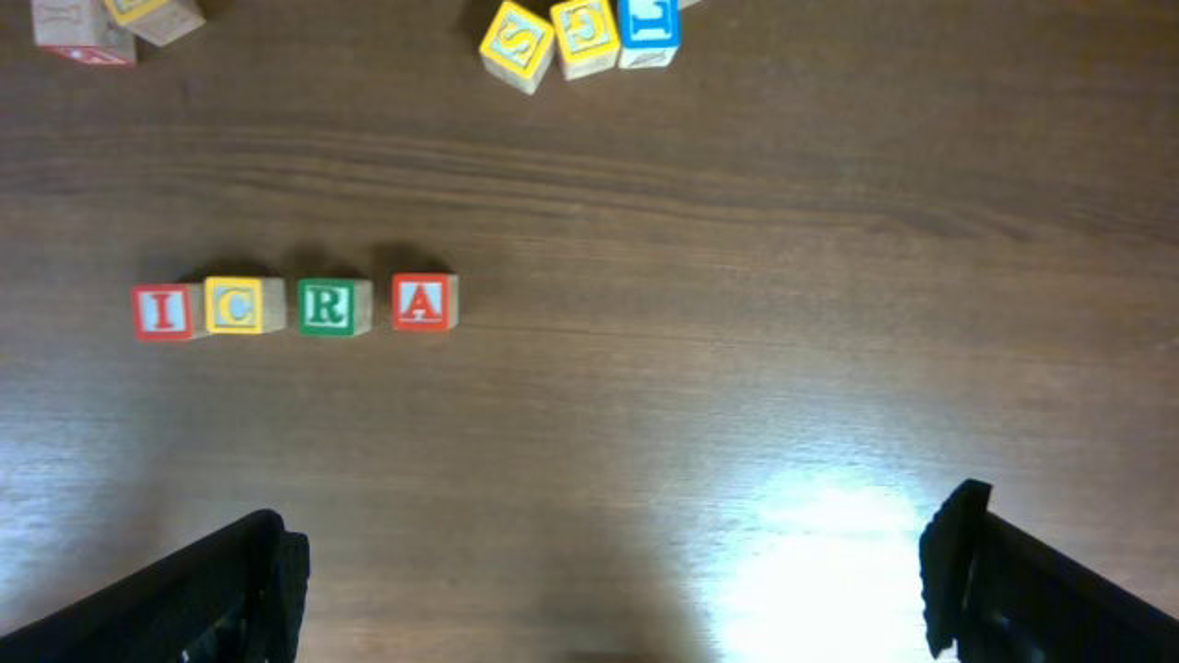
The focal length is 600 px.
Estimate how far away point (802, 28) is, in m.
0.347
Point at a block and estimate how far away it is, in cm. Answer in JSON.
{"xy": [518, 43], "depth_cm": 31.2}
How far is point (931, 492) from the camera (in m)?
0.383
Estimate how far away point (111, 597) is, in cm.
6.4
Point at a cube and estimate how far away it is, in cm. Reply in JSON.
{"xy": [334, 297], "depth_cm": 32.2}
